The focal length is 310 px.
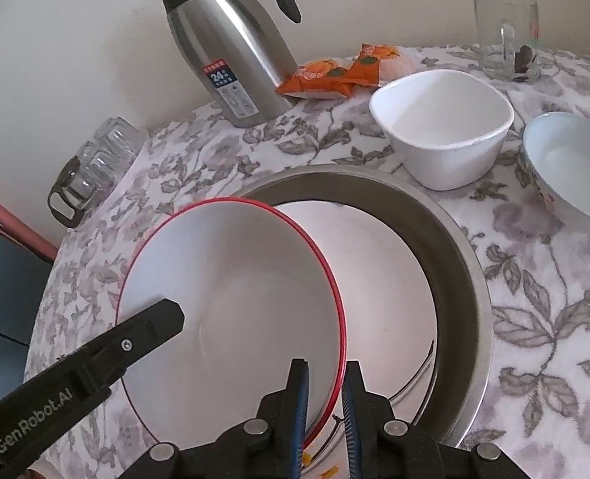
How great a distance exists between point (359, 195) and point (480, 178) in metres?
0.12

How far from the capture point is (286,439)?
0.226ft

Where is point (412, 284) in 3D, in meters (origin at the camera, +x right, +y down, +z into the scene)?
(0.061, 0.022, 0.150)

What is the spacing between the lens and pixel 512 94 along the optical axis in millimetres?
256

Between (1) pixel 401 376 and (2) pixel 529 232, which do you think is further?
(2) pixel 529 232

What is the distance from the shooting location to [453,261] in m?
0.14

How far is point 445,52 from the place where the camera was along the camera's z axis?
34.8 cm

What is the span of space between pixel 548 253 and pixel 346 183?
0.16m

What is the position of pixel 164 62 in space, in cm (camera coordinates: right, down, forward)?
(-26.0, -35.9, 49.3)

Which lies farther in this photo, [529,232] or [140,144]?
[140,144]

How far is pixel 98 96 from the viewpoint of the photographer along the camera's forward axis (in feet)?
1.81

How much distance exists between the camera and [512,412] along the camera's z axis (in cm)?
12.9

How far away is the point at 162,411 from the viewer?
0.12m

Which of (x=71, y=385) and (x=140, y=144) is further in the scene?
(x=140, y=144)

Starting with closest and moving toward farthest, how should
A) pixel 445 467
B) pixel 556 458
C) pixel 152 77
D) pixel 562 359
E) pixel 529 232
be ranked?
pixel 445 467 → pixel 556 458 → pixel 562 359 → pixel 529 232 → pixel 152 77

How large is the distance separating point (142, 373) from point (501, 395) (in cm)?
20.9

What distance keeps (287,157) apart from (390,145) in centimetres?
11.5

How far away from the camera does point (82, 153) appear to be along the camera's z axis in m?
0.56

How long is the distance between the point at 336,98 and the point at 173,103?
0.40 meters

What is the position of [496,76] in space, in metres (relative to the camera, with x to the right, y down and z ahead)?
(0.240, -0.219, 0.283)

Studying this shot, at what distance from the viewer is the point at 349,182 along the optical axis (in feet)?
0.66

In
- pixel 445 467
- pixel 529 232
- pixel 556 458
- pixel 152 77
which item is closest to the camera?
pixel 445 467

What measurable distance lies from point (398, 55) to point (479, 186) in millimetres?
205
